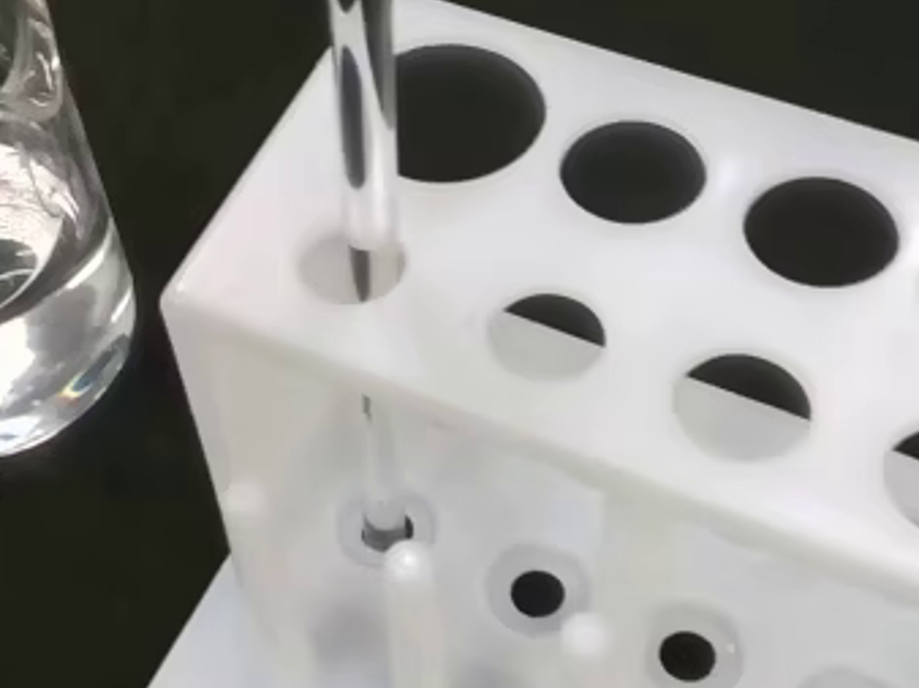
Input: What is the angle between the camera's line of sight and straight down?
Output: 34 degrees
